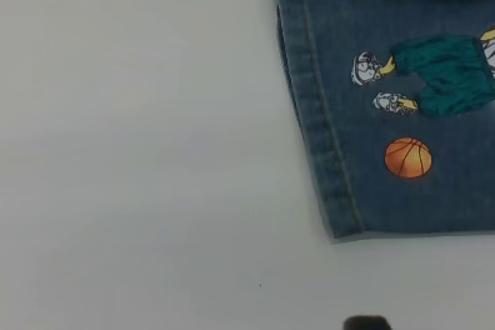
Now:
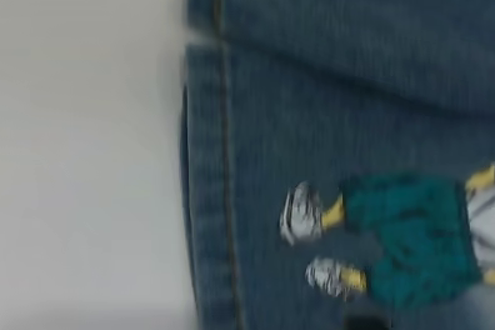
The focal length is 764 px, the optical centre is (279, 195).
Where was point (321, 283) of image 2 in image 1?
[384, 105]
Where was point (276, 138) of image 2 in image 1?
[341, 26]
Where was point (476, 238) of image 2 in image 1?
[494, 69]
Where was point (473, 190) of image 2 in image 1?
[486, 41]
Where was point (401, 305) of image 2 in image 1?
[445, 114]
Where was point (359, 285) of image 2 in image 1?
[412, 105]
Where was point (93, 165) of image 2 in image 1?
[222, 59]
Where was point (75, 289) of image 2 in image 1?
[220, 128]
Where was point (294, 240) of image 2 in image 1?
[362, 82]
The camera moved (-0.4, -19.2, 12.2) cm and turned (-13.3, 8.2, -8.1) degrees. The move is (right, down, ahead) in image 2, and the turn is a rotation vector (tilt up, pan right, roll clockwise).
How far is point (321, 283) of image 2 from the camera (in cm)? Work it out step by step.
Match in image 1: (384, 105)
Lens distortion: small
With the camera's turn undone = (384, 105) rotated by (13.3, -8.2, 8.1) degrees = (302, -72)
Shift in y = -72 - 283 = -355 px
Pixels from centre = -72 - 195 = -267 px
Depth = (focal length * move down - pixels from centre * move ahead) / shift = (764 * (-19.2) - (-267) * 12.2) / (-355) = (-14668.8 - (-3257.4)) / (-355) = -11411.4 / (-355) = 32.1 cm
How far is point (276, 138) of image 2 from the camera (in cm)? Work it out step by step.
Match in image 1: (341, 26)
Lens distortion: small
With the camera's turn undone = (341, 26) rotated by (13.3, -8.2, 8.1) degrees = (270, -169)
Shift in y = -169 - 138 = -307 px
Pixels from centre = -169 - 195 = -364 px
Depth = (focal length * move down - pixels from centre * move ahead) / shift = (764 * (-19.2) - (-364) * 12.2) / (-307) = (-14668.8 - (-4440.8)) / (-307) = -10228 / (-307) = 33.3 cm
